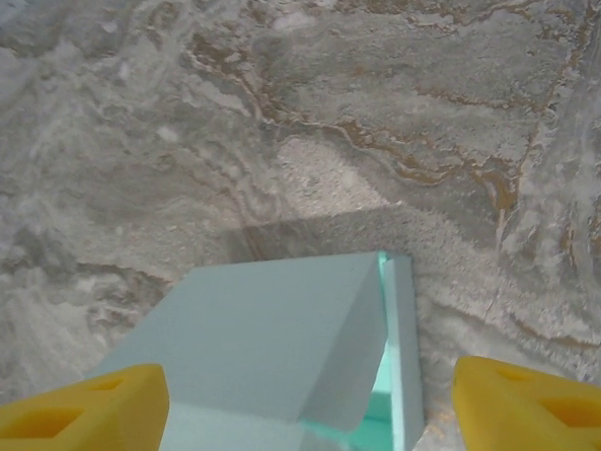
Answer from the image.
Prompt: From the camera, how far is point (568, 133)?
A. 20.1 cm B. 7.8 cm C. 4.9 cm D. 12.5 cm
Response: A. 20.1 cm

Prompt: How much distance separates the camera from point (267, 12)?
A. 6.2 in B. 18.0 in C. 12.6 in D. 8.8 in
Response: C. 12.6 in

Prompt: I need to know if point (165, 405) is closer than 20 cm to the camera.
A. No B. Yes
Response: B. Yes

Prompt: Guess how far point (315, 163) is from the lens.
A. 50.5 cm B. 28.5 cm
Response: B. 28.5 cm

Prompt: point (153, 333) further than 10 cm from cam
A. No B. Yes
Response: B. Yes

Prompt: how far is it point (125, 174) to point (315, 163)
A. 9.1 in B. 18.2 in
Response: A. 9.1 in

